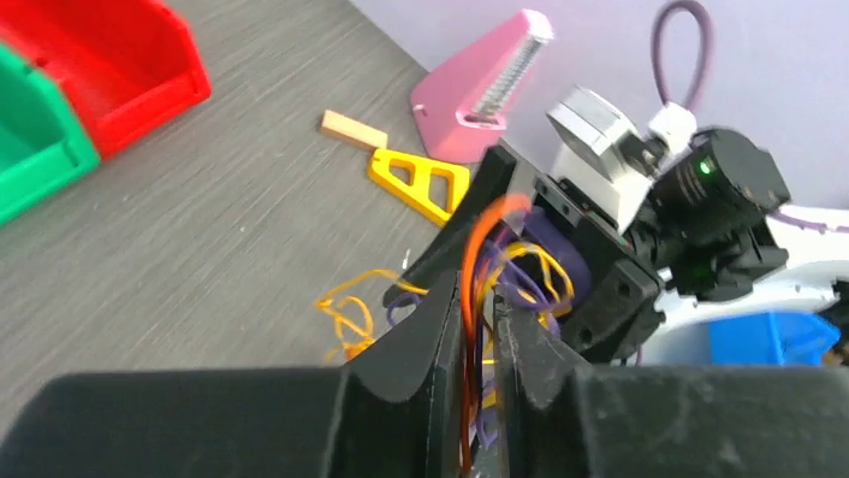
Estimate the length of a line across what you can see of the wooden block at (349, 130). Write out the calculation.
Actual size ≈ 7.5 cm
Edges: (322, 120), (386, 145)
Size in the image = √((386 - 322)² + (145 - 120)²) = 69 px
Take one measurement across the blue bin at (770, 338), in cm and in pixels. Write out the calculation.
Actual size ≈ 20.7 cm
Edges: (710, 338), (838, 338)
Size in the image = 838 - 710 = 128 px
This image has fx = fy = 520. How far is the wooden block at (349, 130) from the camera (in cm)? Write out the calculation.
Distance from the camera = focal length × actual size / size in the image = 520 × 7.5 / 69 = 56.5 cm
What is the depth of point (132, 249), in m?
0.406
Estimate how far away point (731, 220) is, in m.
0.314
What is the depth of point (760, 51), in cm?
63.5
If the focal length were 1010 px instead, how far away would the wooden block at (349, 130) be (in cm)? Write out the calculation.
Distance from the camera = focal length × actual size / size in the image = 1010 × 7.5 / 69 = 109.8 cm
